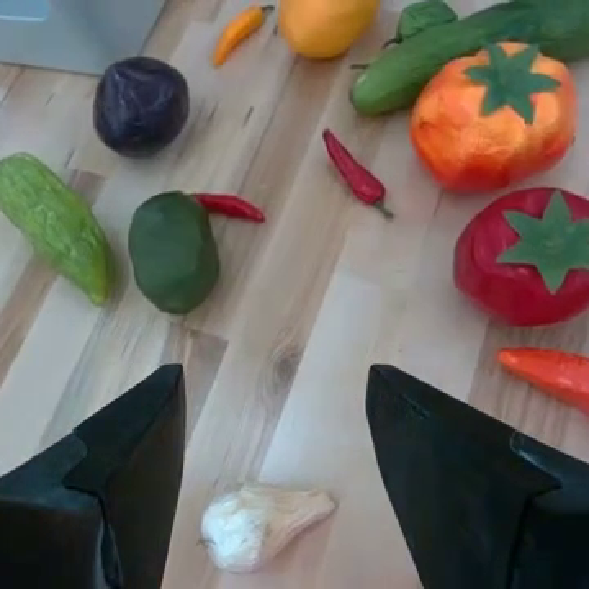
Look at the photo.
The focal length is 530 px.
<question>Give the vertical distance between the gripper's pointing direction and the small garlic bulb seen at column 252, row 521 in the hand-mounted camera view. Report lengths in centimeters. Answer in JSON. Use signs: + is up.</question>
<answer>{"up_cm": -12.1}</answer>
<question>Which way and how far, horizontally and vertically, to line the fingers up with the orange tomato seen at column 481, row 148? Report lengths in centimeters. Answer in JSON. Count right and up as positive.</question>
<answer>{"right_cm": 11.8, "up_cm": 3.7}</answer>
<question>Figure out whether the red tomato seen at column 504, row 285 lies left or right of the hand. Answer in JSON.</question>
<answer>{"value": "right"}</answer>
<question>From fingertips to the red chili pepper seen at column 365, row 187, what's the distance? Report lengths in centimeters. Answer in JSON.</question>
<answer>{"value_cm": 23.7}</answer>
<question>How far must you still advance to be level with the orange tomato seen at column 481, row 148? Report lengths in centimeters. Answer in JSON.</question>
<answer>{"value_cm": 18.1}</answer>
